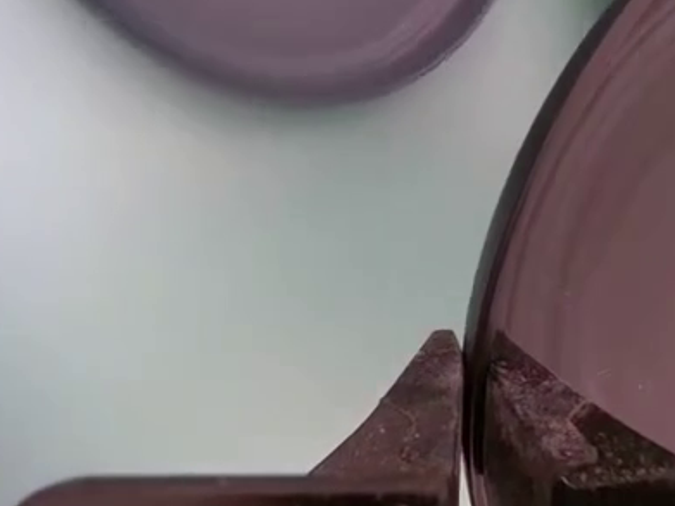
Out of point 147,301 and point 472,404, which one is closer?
point 472,404

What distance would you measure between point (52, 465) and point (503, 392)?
209mm

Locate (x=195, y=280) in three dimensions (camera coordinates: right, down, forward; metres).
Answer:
(-0.055, 0.011, 0.233)

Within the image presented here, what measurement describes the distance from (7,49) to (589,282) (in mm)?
203

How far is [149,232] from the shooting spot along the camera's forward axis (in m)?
0.226

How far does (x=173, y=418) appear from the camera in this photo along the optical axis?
23.8cm

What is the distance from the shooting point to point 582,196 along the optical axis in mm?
104

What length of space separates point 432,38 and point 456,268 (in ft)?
0.342

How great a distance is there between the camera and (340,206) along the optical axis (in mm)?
246

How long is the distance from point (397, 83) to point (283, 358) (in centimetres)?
12.6

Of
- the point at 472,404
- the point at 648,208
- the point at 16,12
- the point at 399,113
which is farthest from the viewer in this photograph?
the point at 399,113

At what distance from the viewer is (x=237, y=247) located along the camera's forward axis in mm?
236

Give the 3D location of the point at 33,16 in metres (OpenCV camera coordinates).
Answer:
(-0.102, -0.081, 0.206)

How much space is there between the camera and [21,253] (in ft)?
0.707

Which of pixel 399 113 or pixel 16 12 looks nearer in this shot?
pixel 16 12

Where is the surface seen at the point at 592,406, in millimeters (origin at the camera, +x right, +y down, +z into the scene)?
(32, 19, 66)

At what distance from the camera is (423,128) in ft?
0.825

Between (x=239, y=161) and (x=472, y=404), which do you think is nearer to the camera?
(x=472, y=404)

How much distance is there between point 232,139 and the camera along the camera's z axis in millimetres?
229

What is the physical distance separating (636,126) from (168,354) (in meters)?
0.193

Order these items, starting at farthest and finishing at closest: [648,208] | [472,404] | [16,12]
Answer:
1. [16,12]
2. [648,208]
3. [472,404]

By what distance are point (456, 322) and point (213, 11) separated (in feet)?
0.553

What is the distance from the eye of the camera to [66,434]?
227 mm
